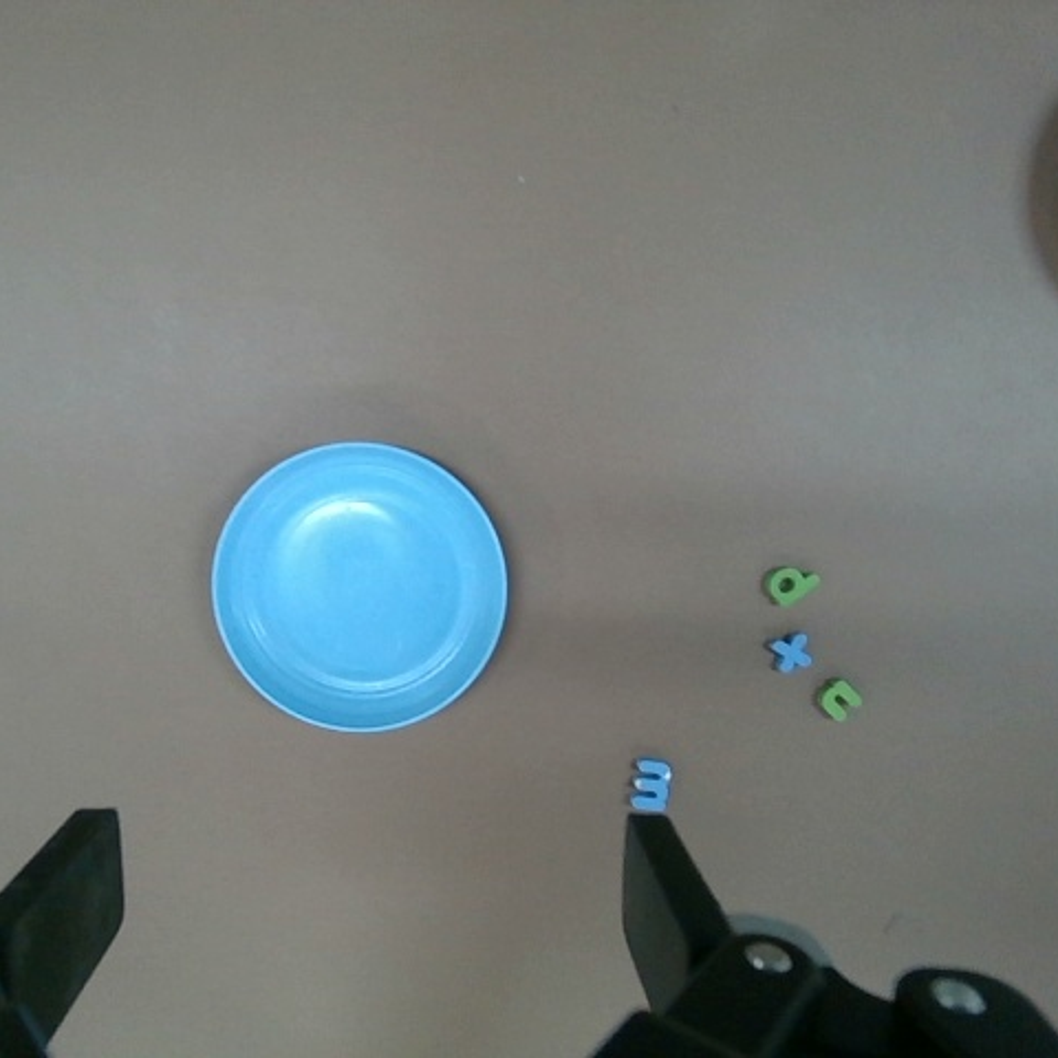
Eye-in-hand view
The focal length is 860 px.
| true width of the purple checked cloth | not in the image |
